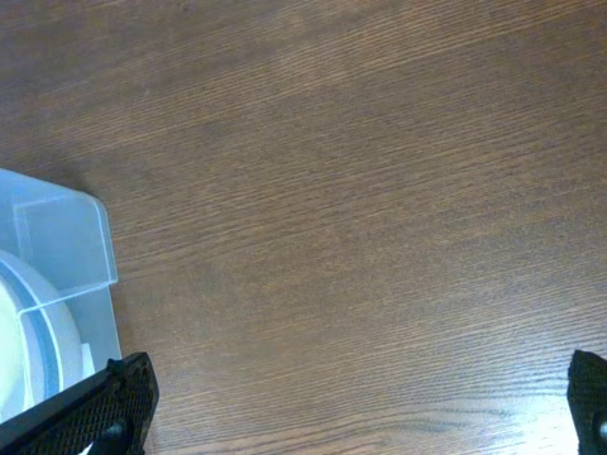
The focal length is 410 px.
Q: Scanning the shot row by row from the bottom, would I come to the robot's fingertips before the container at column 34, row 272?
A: Yes.
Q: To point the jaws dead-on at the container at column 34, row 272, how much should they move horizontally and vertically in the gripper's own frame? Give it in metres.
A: It's 0.235 metres to the left and 0.084 metres down in the gripper's frame.
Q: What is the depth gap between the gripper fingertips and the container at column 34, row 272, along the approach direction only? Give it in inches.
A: 7.2 inches in the pointing direction.
